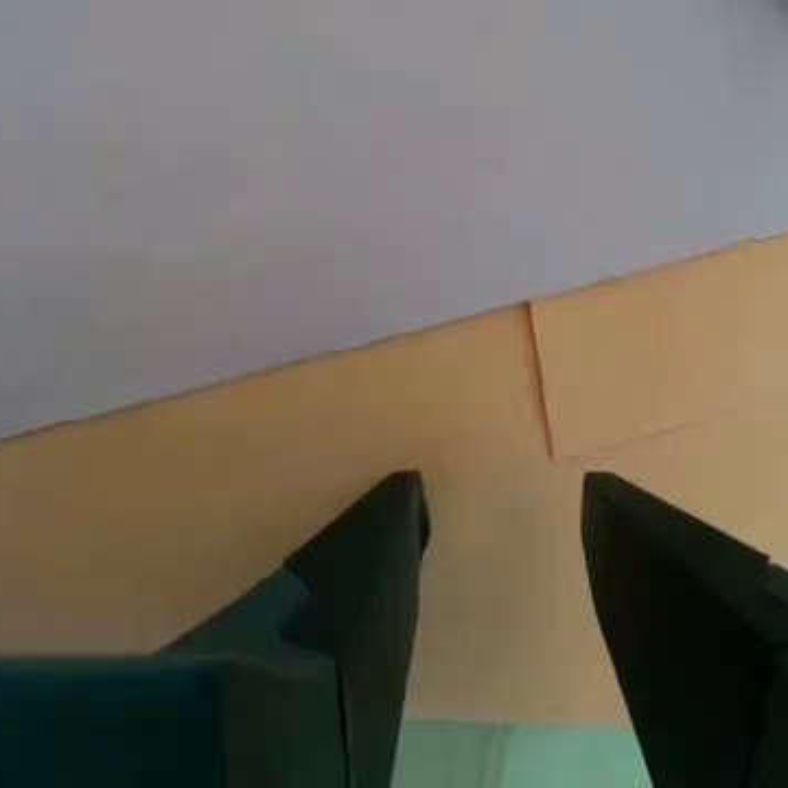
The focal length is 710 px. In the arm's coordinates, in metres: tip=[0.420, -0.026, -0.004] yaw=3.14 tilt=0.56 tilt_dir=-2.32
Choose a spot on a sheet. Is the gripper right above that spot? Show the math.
Sheet: at (101, 204)
Where the gripper would land: (486, 511)
Gap right in the image ≈ -0.058 m
Gap up in the image ≈ 0.043 m
Image right, in the arm's axes = (cos(yaw), sin(yaw)) = (cos(3.14), sin(3.14)) = (-1.000, 0.002)
Image up, in the arm's axes = (-sin(yaw), cos(yaw)) = (-0.002, -1.000)
Move = gap right · image right + gap up · image up = -0.058 · (-1.000, 0.002) + 0.043 · (-0.002, -1.000) = (0.058, -0.043) m
Target = tip + move = (0.420, -0.026) + (0.058, -0.043) = (0.478, -0.069) m
Length of the move = √(0.058² + (-0.043)²) = 0.072 m
Lined up (within 0.02 m)? 0.072 ≥ 0.02, so no
